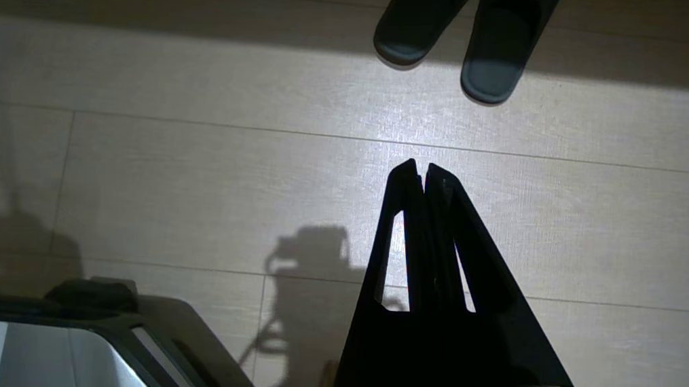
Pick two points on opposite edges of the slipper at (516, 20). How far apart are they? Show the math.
Physical size ≈ 9.6 cm
Opposite edges: (480, 3), (541, 33)
Apparent size = √((541 - 480)² + (33 - 3)²) = 68 px
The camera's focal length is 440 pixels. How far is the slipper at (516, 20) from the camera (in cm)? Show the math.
Depth = focal length · physical size / apparent size = 440 · 9.6 / 68 = 62.1 cm
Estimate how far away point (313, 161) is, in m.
0.600
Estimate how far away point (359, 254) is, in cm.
59.0
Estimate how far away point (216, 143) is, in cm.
59.6
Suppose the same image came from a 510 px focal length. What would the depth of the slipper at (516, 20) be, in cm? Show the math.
Depth = focal length · physical size / apparent size = 510 · 9.6 / 68 = 72.0 cm
